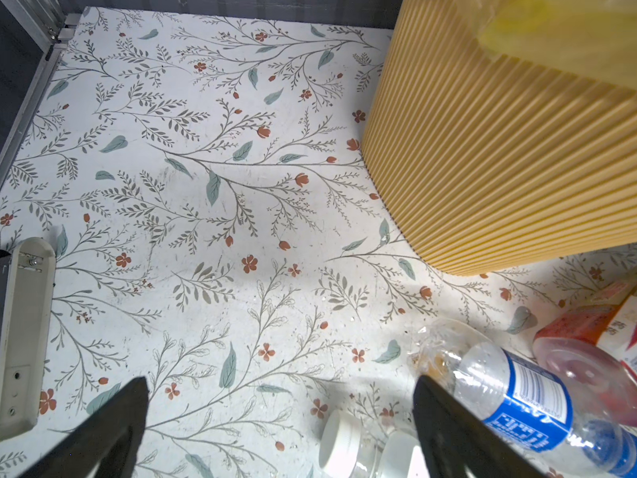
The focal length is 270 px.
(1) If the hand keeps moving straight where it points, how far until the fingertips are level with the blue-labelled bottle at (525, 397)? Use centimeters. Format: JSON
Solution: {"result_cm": 5.3}
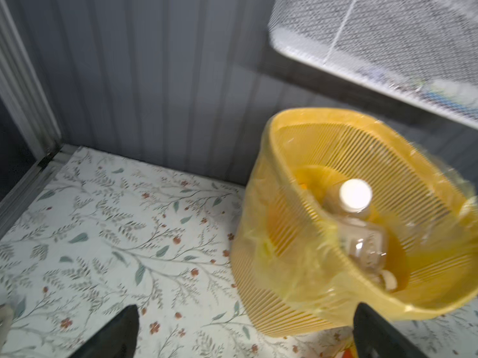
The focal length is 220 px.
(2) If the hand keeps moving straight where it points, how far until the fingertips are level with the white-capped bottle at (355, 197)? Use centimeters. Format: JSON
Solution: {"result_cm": 18.8}
